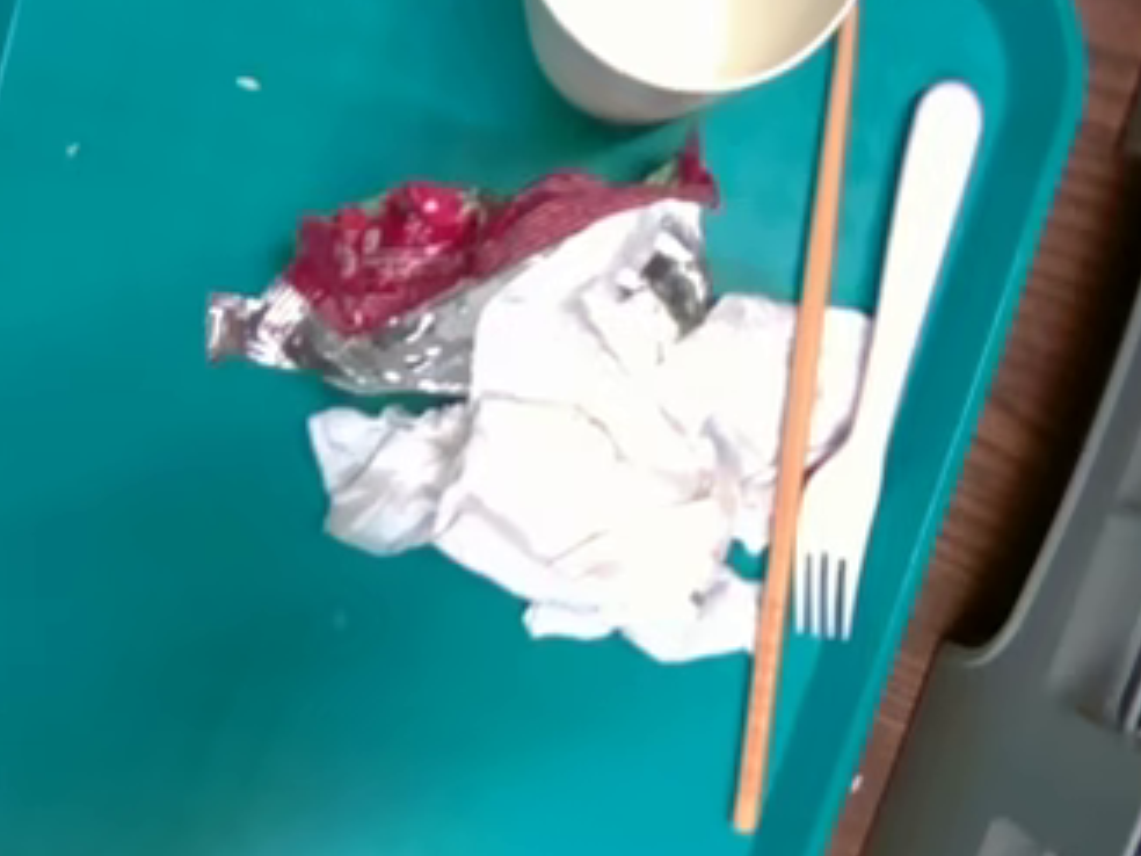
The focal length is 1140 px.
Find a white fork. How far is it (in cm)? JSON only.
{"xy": [947, 116], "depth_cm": 31.4}
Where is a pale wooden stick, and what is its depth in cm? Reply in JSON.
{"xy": [770, 666], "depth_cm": 33.3}
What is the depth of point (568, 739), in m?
0.339
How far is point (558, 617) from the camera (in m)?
0.327
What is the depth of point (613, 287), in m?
0.284
